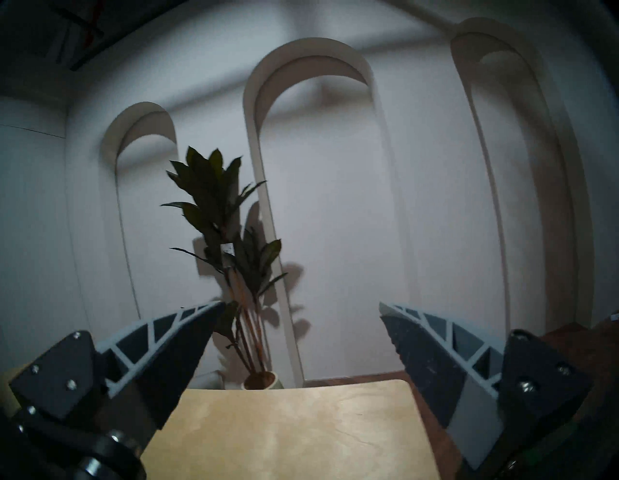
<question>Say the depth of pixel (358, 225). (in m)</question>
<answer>About 1.477 m.</answer>
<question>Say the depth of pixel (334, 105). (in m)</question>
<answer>About 1.466 m.</answer>
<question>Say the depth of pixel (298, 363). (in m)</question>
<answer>About 1.543 m.</answer>
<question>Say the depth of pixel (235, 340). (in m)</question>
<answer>About 1.263 m.</answer>
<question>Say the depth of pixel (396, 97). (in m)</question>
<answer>About 1.226 m.</answer>
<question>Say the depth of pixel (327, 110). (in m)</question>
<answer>About 1.475 m.</answer>
